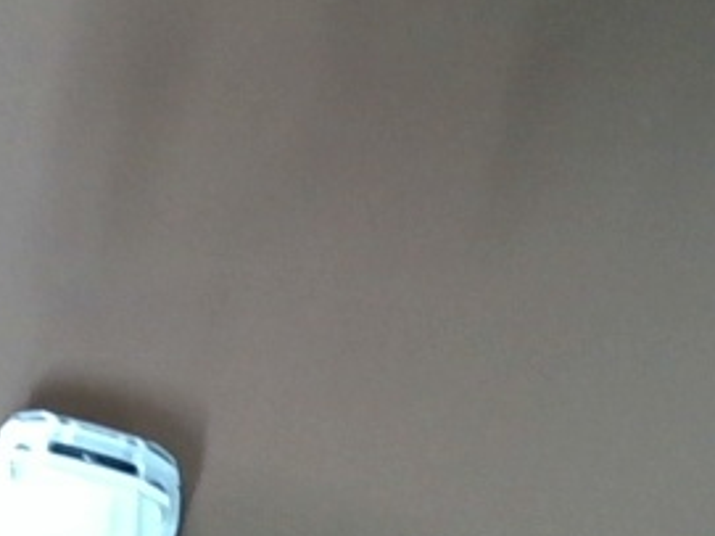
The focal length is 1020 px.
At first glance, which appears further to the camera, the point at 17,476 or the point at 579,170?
the point at 579,170

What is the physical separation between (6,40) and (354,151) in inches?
3.69

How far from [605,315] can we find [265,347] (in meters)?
0.09

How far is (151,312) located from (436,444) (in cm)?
8.7

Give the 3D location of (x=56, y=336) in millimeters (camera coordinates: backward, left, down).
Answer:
(-269, 81, 19)

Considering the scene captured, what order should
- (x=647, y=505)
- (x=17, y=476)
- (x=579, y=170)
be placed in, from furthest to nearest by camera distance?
(x=647, y=505)
(x=579, y=170)
(x=17, y=476)

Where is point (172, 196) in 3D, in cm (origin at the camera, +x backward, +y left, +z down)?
(-26.3, 4.8, -1.9)

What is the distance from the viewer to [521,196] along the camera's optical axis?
278 mm

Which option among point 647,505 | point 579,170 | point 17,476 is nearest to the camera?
point 17,476

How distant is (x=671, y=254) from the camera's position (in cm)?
29.0

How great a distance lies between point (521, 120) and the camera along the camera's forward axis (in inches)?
10.74

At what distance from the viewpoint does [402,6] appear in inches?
10.21

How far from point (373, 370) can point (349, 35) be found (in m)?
0.09

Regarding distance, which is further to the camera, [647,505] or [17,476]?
[647,505]

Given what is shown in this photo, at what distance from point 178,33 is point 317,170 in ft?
0.17

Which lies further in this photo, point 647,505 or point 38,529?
point 647,505

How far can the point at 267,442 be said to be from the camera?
0.940 feet

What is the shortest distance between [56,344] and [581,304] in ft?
0.47

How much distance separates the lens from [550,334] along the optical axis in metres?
0.29

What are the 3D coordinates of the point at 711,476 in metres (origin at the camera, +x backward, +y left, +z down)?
(-0.310, -0.097, 0.057)

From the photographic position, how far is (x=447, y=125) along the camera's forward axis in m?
0.27

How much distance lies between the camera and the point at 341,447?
29.0 cm

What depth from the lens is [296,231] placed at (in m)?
0.27
